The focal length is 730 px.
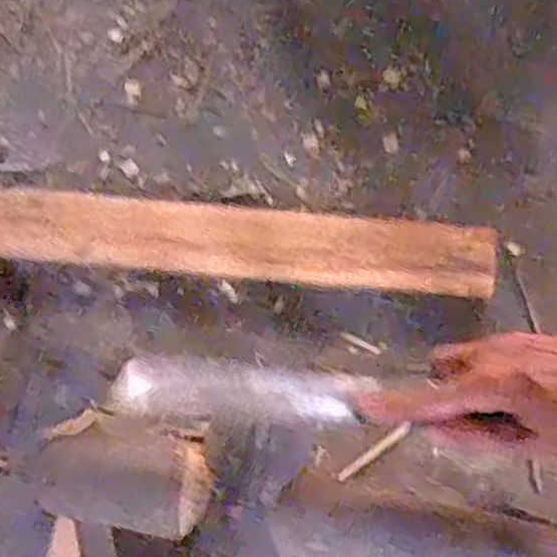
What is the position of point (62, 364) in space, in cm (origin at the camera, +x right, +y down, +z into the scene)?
(-33.5, 13.3, 112.7)

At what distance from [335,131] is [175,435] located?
0.788m

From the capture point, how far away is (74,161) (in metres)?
1.216

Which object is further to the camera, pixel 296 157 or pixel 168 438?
pixel 296 157

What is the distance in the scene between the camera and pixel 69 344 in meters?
1.139

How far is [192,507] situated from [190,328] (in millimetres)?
641

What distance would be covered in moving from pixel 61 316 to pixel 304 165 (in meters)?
0.456

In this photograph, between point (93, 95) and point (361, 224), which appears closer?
point (361, 224)

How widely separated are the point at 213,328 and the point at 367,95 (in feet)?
1.481

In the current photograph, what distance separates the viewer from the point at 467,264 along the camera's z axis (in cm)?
109.9

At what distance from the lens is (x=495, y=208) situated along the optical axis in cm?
121.1

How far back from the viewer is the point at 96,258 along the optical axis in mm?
1139

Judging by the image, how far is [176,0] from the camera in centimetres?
127.8

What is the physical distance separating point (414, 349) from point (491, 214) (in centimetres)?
27.5

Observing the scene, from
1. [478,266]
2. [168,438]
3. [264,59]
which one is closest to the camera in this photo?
[168,438]

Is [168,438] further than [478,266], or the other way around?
[478,266]

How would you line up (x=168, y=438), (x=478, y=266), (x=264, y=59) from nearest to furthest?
(x=168, y=438), (x=478, y=266), (x=264, y=59)

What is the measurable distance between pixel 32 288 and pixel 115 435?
0.704 meters

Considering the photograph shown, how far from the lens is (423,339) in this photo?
110.1 cm

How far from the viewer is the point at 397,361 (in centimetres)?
110.8

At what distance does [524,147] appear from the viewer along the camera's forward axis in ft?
3.861

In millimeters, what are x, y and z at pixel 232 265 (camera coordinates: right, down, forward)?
(-71, -20, 1129)

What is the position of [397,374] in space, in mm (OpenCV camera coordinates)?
(180, 145, 1108)
